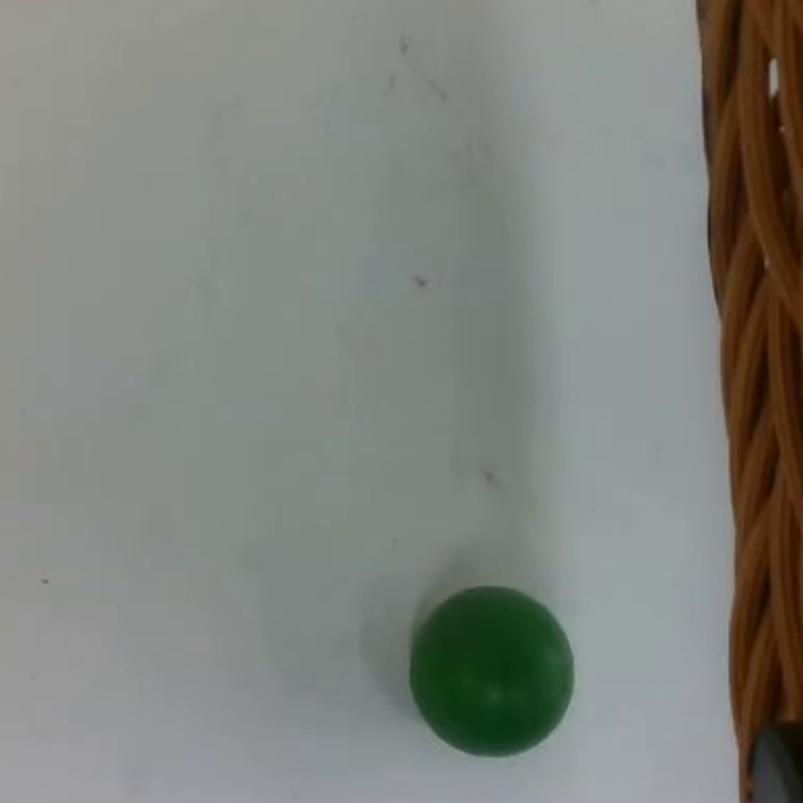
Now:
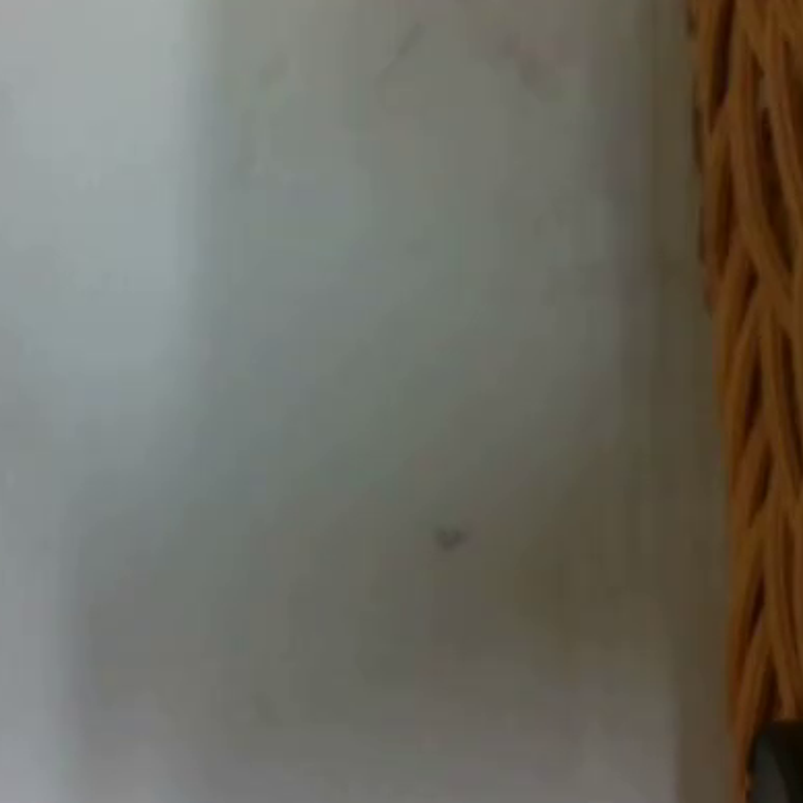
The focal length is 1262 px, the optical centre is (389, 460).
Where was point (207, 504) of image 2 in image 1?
[320, 250]
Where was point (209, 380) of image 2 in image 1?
[320, 202]
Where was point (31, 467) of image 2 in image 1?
[256, 228]
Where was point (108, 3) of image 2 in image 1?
[280, 58]
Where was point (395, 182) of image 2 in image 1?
[390, 130]
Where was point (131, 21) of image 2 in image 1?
[289, 65]
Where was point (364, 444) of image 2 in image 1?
[381, 233]
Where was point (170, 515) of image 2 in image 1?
[306, 252]
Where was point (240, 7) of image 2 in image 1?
[328, 60]
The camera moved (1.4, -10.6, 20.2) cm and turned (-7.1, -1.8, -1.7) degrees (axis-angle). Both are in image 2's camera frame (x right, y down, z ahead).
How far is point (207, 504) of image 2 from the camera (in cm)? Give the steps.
Same point in image 1: (320, 250)
Lens distortion: small
With the camera's turn undone = (320, 250) rotated by (7.1, 1.8, 1.7) degrees = (367, 84)
Parallax in y = 84 − 504 = -420 px
Pixels from centre = 84 − 460 = -376 px
Depth = (focal length × move down − pixels from centre × move ahead) ÷ parallax = (1262 × (-10.6) − (-376) × 20.2) ÷ (-420) = (-13377.2 − (-7595.2)) ÷ (-420) = -5782 ÷ (-420) = 13.8 cm
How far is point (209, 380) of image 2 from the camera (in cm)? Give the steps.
Same point in image 1: (320, 202)
Lens distortion: small
With the camera's turn undone = (320, 202) rotated by (7.1, 1.8, 1.7) degrees = (368, 33)
Parallax in y = 33 − 380 = -347 px
Pixels from centre = 33 − 460 = -427 px
Depth = (focal length × move down − pixels from centre × move ahead) ÷ parallax = (1262 × (-10.6) − (-427) × 20.2) ÷ (-347) = (-13377.2 − (-8625.4)) ÷ (-347) = -4751.8 ÷ (-347) = 13.7 cm
